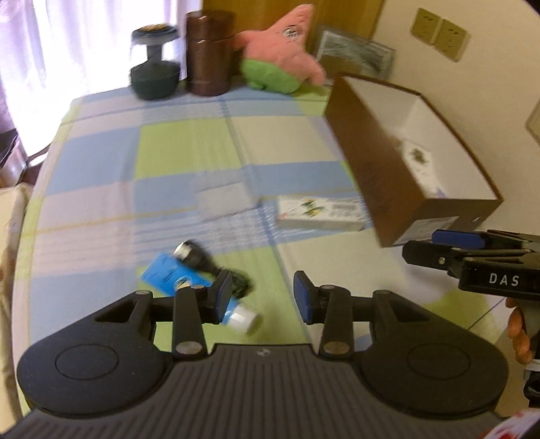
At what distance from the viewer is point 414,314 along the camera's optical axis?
73 mm

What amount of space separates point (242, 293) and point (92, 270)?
0.637 feet

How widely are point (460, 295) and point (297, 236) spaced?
30.7cm

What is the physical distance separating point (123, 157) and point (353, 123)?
0.406 meters

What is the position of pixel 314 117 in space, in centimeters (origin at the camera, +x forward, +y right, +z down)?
(52.2, 11.3, -21.5)

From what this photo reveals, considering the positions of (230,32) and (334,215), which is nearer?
(334,215)

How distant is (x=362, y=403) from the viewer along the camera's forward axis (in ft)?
0.130

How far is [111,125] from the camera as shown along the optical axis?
0.420 metres

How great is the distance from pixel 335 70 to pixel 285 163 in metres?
0.385

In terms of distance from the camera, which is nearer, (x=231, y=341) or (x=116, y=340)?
(x=116, y=340)

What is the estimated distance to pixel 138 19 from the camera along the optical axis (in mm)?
915

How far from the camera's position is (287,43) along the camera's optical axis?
464 millimetres

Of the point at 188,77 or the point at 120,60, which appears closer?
the point at 188,77

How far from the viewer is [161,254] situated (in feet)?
0.954

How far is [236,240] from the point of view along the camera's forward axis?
12.72 inches

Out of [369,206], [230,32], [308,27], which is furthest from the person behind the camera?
[308,27]

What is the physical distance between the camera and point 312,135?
1.580 ft

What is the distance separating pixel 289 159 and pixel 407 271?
10.59 inches

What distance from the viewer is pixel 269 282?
0.296 meters

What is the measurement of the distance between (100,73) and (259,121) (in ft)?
4.202

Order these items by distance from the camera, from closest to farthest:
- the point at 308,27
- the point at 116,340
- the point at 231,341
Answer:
the point at 116,340 < the point at 231,341 < the point at 308,27

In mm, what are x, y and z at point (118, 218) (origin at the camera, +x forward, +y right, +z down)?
(309, -201, 5)

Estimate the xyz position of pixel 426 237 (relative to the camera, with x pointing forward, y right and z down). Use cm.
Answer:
(34.4, 26.2, 3.7)
